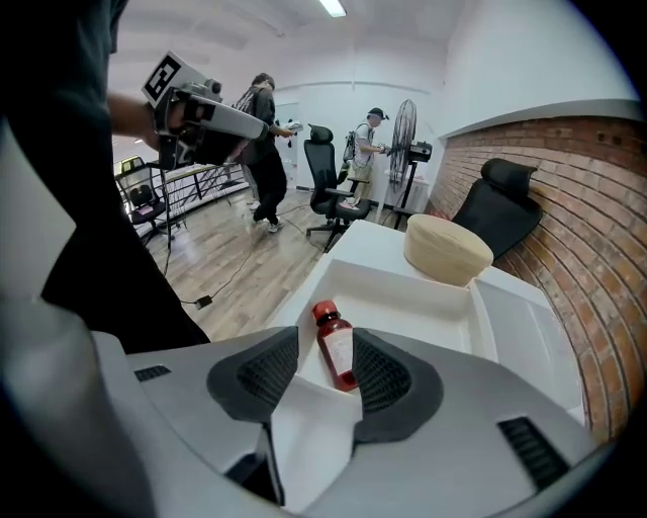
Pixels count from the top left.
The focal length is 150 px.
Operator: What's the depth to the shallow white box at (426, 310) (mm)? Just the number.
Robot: 207
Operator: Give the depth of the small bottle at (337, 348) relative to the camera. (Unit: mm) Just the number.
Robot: 139
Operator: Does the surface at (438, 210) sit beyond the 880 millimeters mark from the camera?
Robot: Yes
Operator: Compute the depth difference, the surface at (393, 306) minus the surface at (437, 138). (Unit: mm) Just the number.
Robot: -1362
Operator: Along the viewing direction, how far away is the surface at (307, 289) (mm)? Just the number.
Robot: 187
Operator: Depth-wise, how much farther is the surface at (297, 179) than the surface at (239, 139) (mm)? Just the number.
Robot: 2929
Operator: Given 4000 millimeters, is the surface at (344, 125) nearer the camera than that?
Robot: Yes
